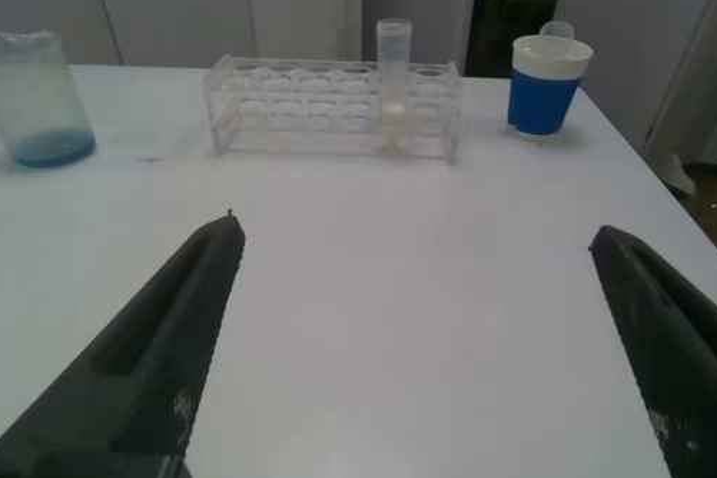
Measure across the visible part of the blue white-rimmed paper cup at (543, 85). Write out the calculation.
True span ≈ 6.5 cm
Endpoints: (513, 72), (571, 98)
Span in the image = sqrt((571 - 513)^2 + (98 - 72)^2) = 64 px
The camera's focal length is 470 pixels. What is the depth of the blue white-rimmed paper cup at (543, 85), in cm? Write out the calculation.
Distance from the camera = focal length * true span / span in the image = 470 * 6.5 / 64 = 47.7 cm
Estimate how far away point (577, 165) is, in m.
0.460
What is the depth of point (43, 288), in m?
0.314
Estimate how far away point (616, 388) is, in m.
0.266
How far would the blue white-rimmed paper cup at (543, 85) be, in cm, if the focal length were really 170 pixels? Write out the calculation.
Distance from the camera = focal length * true span / span in the image = 170 * 6.5 / 64 = 17.3 cm
